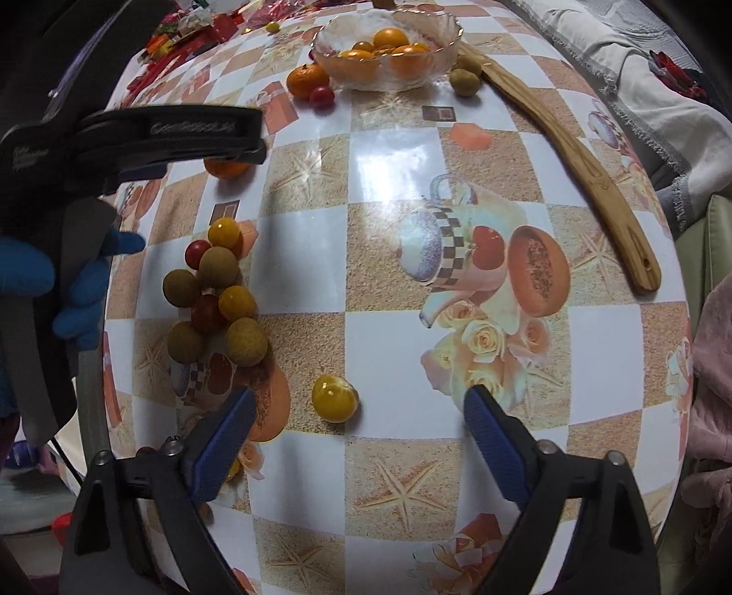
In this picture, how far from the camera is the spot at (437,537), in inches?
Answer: 4.6
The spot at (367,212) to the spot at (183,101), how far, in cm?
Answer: 35.8
